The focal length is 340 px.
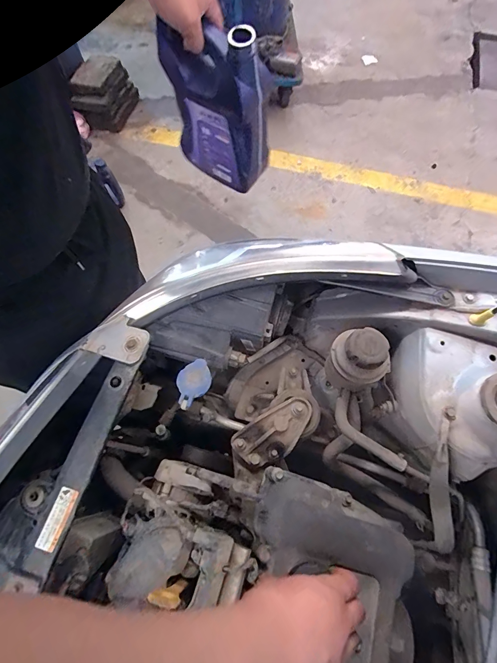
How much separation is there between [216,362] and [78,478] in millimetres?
263

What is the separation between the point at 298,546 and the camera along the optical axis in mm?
436

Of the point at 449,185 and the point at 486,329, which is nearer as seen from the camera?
the point at 486,329

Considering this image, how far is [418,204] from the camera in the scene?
1690 millimetres

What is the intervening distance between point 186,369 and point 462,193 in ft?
5.92

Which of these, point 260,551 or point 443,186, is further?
point 443,186

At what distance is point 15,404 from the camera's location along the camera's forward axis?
4.380 ft

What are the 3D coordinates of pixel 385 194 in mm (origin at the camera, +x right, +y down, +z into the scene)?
(702, -700, 1735)

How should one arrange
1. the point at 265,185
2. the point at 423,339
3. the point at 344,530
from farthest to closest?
the point at 265,185, the point at 423,339, the point at 344,530

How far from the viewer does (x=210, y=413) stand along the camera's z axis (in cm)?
70.1

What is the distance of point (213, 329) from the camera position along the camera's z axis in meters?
0.57

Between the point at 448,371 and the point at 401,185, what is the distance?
1.50m

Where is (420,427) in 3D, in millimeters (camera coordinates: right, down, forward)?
(244, 136, 479)

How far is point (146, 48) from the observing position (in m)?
2.24

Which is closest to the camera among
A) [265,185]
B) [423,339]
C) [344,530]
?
[344,530]

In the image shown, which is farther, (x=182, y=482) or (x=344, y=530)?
(x=182, y=482)

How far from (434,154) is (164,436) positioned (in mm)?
2029

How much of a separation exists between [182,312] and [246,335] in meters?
0.12

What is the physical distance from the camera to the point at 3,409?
4.275ft

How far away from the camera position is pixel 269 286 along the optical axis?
1.820 ft

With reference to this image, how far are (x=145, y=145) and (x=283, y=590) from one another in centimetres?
200.5

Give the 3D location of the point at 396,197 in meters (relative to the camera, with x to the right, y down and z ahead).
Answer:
(0.750, -0.678, 1.714)

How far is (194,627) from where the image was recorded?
0.25 m
